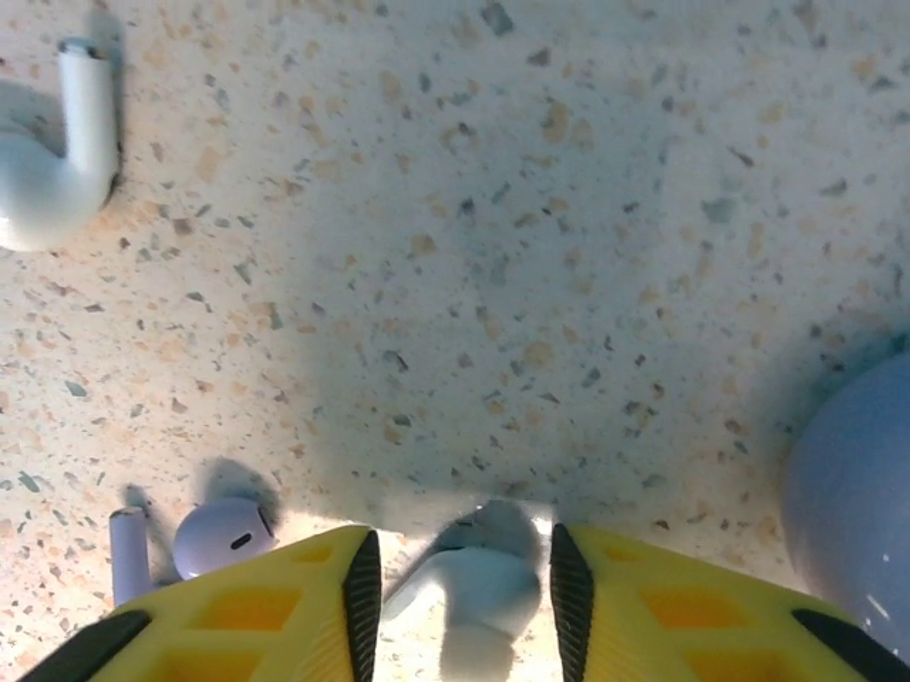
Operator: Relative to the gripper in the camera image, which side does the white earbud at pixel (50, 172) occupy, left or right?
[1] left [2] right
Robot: [1]
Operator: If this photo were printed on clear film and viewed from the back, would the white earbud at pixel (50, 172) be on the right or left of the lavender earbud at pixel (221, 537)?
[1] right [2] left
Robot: [1]
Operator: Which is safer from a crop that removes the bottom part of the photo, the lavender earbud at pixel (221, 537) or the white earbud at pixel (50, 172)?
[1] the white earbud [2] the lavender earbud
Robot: [1]
